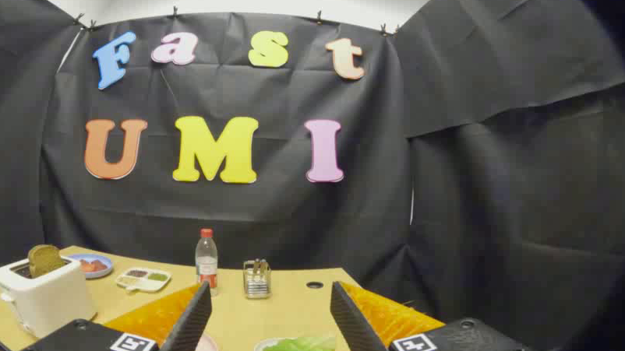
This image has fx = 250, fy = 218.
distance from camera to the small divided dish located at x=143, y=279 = 57.1 cm
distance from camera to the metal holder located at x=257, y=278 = 64.2 cm
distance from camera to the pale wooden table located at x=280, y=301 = 62.1 cm
